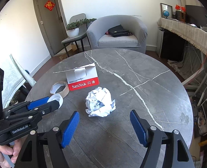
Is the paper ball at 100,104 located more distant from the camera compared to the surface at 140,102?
no

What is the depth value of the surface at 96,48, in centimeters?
approx. 98.9cm

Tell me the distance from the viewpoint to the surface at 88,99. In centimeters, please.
approx. 12.7cm

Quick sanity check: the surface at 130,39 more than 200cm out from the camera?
no

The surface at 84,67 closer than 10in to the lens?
yes

